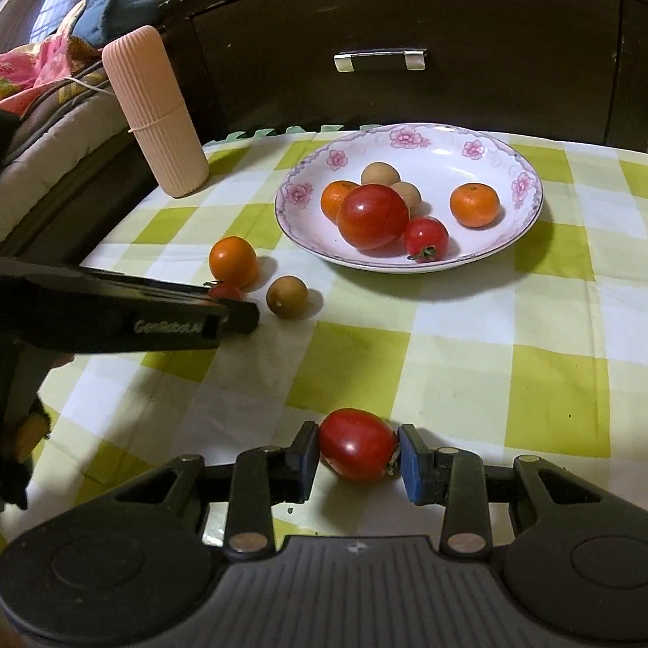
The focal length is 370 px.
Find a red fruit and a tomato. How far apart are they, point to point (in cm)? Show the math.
Red fruit: at (426, 237), depth ≈ 19.7 cm
Tomato: at (357, 441), depth ≈ 12.9 cm
Offset across the image ≈ 10.1 cm
Depth offset = 19.7 − 12.9 = 6.8 cm
Distance = √(offset across the image² + depth offset²) = √(10.1² + 6.8²) = 12.2 cm
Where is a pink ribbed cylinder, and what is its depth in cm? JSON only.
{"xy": [166, 120], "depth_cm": 26.0}
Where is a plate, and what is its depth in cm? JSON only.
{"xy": [437, 158], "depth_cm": 27.3}
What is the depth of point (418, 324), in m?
0.203
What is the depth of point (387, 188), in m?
0.205
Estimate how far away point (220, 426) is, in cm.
18.5
